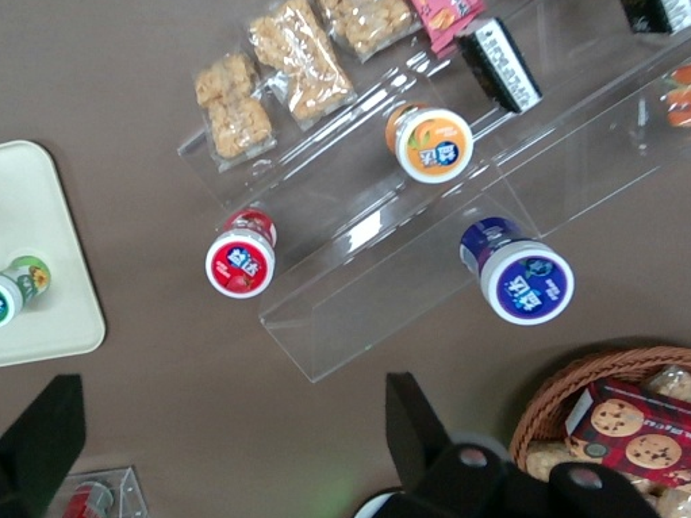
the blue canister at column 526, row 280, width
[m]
0.050 m
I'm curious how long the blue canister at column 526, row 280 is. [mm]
89 mm
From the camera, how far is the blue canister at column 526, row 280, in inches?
13.4 in
